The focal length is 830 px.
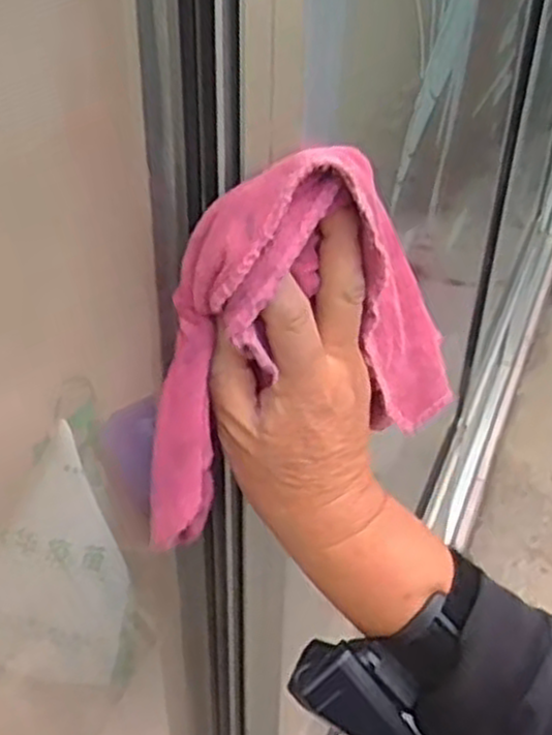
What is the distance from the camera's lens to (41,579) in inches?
60.92

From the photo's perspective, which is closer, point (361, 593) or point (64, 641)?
point (361, 593)

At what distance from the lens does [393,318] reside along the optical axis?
15.66 inches

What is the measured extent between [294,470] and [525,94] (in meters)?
0.84

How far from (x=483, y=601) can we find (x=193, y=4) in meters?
0.30

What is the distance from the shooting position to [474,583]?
1.346ft

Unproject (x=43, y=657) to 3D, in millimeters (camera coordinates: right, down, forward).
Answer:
(-431, 538, 1579)

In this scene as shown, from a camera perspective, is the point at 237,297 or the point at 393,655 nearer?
the point at 237,297

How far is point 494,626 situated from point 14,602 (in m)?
1.36

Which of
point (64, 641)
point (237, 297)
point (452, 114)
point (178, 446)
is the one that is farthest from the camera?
point (64, 641)

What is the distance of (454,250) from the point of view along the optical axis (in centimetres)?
122.4

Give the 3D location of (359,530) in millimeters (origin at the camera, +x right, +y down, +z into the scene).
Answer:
(39, 76, 390)

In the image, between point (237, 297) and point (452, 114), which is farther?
point (452, 114)

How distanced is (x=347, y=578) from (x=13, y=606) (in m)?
1.35

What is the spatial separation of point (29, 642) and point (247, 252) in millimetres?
1461

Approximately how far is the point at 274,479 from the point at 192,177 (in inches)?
5.48

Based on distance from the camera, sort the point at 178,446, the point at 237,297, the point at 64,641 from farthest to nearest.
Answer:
the point at 64,641 → the point at 178,446 → the point at 237,297

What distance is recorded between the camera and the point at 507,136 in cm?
107.2

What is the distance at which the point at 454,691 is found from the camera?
1.276 feet

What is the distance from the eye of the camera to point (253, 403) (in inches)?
15.06

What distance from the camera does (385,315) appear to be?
0.39 m

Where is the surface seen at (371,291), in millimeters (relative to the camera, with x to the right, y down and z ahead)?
(43, -34, 367)

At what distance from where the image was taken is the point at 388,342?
40.2cm
